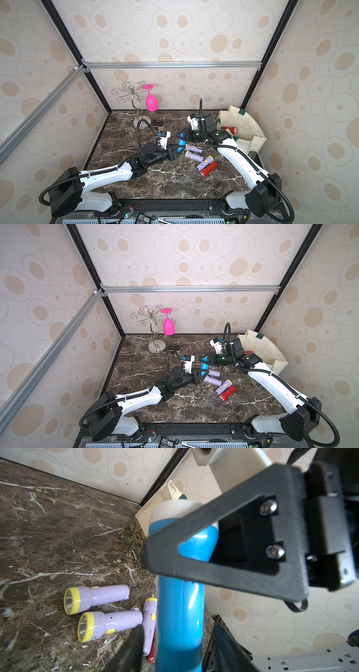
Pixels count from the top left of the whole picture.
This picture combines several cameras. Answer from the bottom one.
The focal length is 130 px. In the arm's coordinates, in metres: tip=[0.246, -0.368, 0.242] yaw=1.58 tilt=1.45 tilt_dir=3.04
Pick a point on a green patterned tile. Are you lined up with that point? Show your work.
Green patterned tile: pixel (133, 533)
Where the gripper would land if lowered vertically: (178, 630)
Error right in the picture ~ -0.047 m
Error up in the picture ~ 0.364 m
Picture right, in the arm's axes = (cos(yaw), sin(yaw)) = (cos(1.58), sin(1.58)) = (-0.009, 1.000)
Picture up, in the arm's axes = (-sin(yaw), cos(yaw)) = (-1.000, -0.009)
Move = error right * picture right + error up * picture up = -0.047 * (-0.009, 1.000) + 0.364 * (-1.000, -0.009) = (-0.364, -0.050) m
Goal = tip + move = (0.246, -0.368) + (-0.364, -0.050) = (-0.118, -0.418) m
Length of the move = sqrt((-0.364)**2 + (-0.050)**2) = 0.367 m
Lined up (within 0.02 m)? 0.367 >= 0.02, so no
